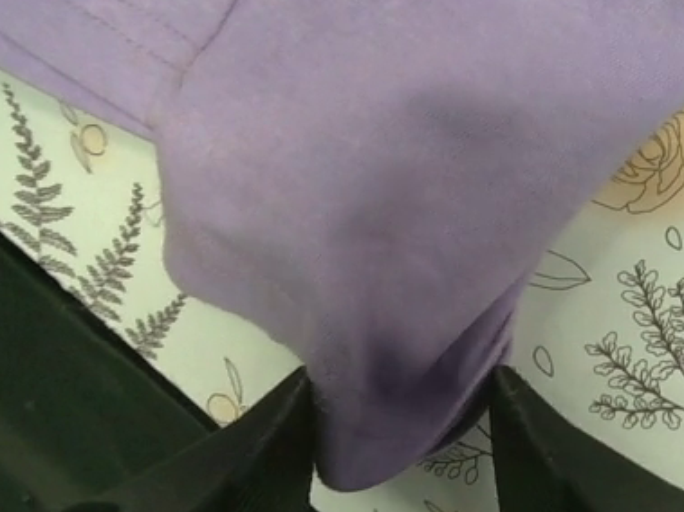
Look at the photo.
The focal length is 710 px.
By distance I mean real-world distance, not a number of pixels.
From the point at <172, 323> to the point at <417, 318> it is 7.3 centimeters.
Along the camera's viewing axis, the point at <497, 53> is 12.6 centimeters out.
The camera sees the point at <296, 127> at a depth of 13.8 centimeters.
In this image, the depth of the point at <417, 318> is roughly 13.6 centimeters.
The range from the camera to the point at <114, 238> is 18.3 centimeters.
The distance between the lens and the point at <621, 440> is 14.5 centimeters.
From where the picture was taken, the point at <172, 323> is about 18.1 centimeters away.
